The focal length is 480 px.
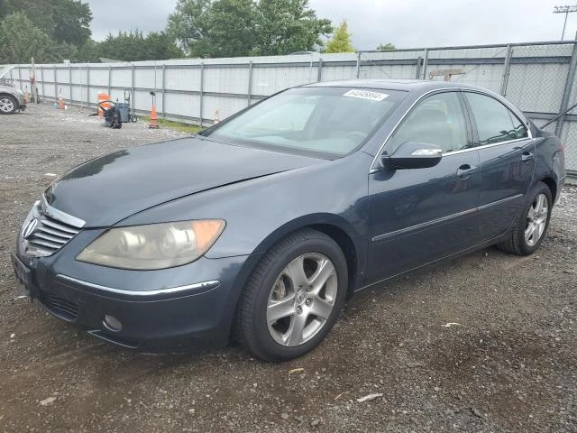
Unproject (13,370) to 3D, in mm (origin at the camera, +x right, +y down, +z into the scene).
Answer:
(-1411, 788, 2471)

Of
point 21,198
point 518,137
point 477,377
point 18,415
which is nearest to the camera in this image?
point 18,415

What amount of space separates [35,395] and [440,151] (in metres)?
2.53

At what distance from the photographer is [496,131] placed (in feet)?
12.9

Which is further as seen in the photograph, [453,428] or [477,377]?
[477,377]

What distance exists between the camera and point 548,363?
109 inches

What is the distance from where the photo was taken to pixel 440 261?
3516 millimetres

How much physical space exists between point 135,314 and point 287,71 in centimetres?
1330

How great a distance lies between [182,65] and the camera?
18.8 meters

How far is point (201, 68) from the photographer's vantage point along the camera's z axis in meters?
17.8

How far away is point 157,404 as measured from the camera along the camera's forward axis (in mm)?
2262

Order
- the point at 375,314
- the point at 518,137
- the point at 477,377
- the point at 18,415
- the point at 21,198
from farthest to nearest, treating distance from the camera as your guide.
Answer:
the point at 21,198
the point at 518,137
the point at 375,314
the point at 477,377
the point at 18,415

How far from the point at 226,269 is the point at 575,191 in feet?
25.4

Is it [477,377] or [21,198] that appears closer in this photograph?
[477,377]

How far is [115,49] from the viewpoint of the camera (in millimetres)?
77438

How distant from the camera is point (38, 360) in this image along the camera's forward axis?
2.55m

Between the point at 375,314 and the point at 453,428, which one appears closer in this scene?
the point at 453,428

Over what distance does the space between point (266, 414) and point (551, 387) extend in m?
1.52

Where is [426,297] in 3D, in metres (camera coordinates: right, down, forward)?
(1.03, 0.60, 3.58)

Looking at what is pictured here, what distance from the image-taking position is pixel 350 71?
12492mm

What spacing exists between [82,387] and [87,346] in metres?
0.37

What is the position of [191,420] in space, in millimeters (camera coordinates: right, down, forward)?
(-435, 917, 2166)

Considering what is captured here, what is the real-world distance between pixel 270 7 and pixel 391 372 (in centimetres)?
4804
